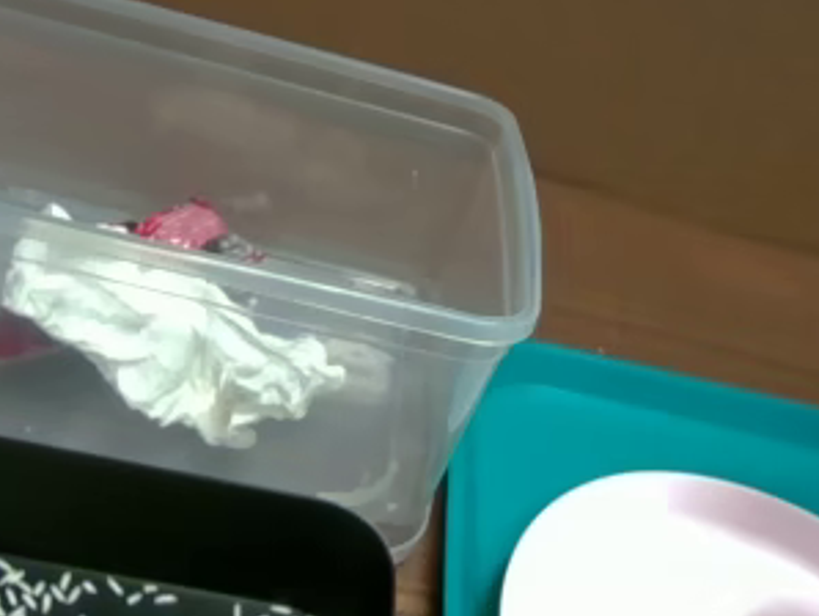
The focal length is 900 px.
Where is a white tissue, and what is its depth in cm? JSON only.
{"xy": [212, 375], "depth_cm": 27.2}
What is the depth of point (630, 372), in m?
0.417
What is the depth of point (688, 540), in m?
0.339
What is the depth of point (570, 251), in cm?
53.5
